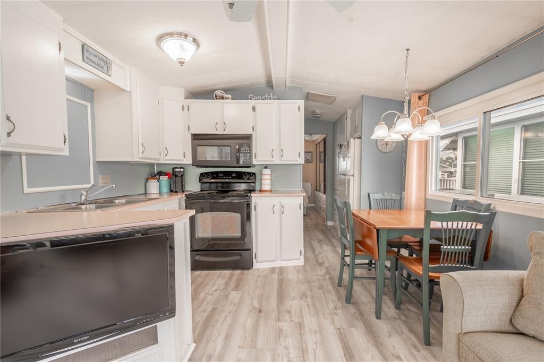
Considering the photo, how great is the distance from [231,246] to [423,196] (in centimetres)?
280

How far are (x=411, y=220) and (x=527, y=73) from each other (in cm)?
152

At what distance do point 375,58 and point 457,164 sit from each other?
5.78ft

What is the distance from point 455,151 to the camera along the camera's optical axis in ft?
10.3

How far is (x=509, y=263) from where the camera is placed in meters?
2.10

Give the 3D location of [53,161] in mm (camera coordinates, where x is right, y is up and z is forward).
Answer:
(-1820, 161, 1955)

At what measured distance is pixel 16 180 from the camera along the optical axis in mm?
1672

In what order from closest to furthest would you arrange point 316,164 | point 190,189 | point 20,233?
point 20,233
point 190,189
point 316,164

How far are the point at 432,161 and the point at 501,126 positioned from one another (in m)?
0.89

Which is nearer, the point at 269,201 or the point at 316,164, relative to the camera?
the point at 269,201

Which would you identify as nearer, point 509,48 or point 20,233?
point 20,233

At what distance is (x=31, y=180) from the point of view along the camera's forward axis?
1.77 metres

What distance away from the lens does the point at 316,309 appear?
2.14 metres

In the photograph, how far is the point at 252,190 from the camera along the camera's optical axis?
344cm

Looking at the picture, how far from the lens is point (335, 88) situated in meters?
3.62

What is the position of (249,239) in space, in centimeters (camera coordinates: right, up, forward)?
(-29, -77, 308)

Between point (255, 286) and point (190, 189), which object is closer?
point (255, 286)

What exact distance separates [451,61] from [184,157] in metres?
3.42

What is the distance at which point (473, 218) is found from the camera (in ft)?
5.27

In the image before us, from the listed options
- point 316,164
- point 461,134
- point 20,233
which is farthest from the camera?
point 316,164

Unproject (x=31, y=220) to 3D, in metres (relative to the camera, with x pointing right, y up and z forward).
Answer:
(-1.33, -0.22, 1.30)

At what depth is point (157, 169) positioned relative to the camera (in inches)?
143

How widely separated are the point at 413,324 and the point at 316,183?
638cm
